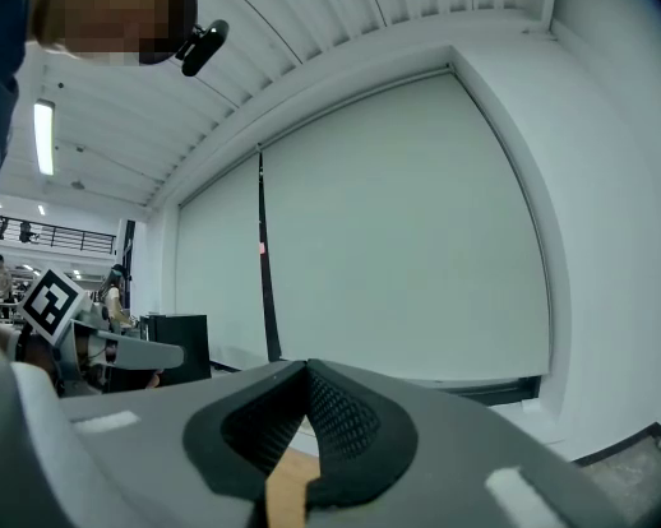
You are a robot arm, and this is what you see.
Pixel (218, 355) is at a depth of 1.590m.
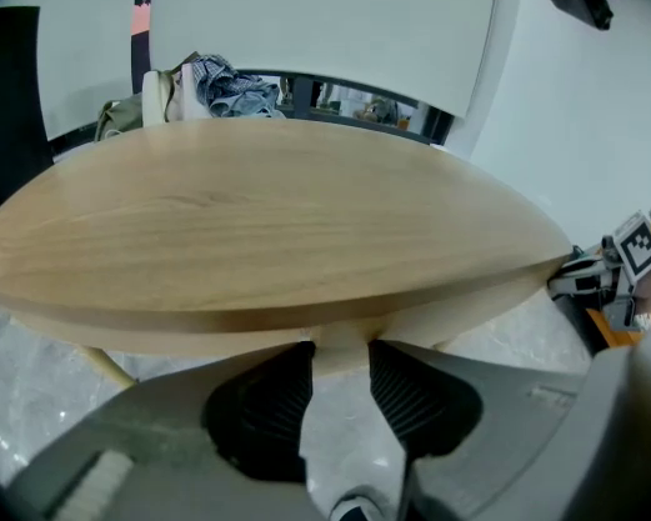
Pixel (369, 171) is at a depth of 0.125m.
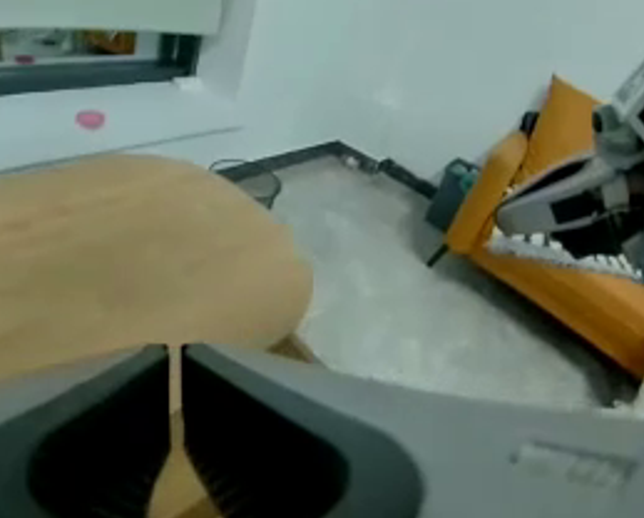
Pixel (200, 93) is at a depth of 1.238m.
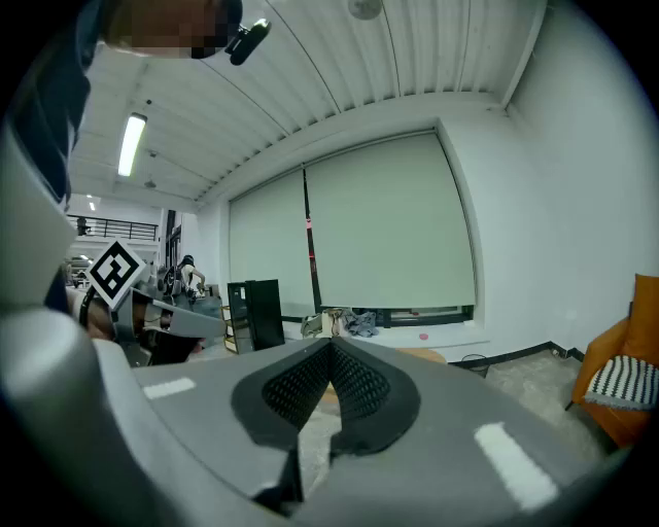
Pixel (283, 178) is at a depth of 2.051m.
